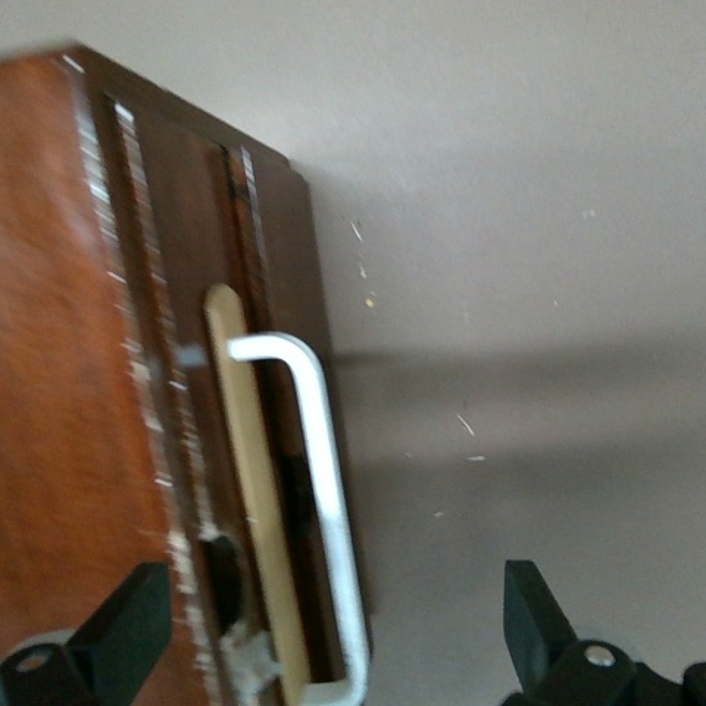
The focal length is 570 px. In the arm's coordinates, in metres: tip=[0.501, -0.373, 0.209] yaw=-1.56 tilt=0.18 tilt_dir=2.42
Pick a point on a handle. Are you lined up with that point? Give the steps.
Handle: pixel (327, 486)
Going straight down, the gripper lands at: (396, 383)
Offset right in the picture ≈ -0.015 m
Offset up in the picture ≈ 0.000 m
Picture right, in the arm's axes = (cos(yaw), sin(yaw)) = (cos(-1.56), sin(-1.56)) = (0.011, -1.000)
Picture up, in the arm's axes = (-sin(yaw), cos(yaw)) = (1.000, 0.011)
Move = offset right × picture right + offset up × picture up = -0.015 × (0.011, -1.000) + 0.000 × (1.000, 0.011) = (0.000, 0.015) m
Target = tip + move = (0.501, -0.373) + (0.000, 0.015) = (0.501, -0.358) m
Length of the move = √(0.000² + 0.015²) = 0.015 m
Lined up (within 0.02 m)? 0.015 < 0.02, so yes
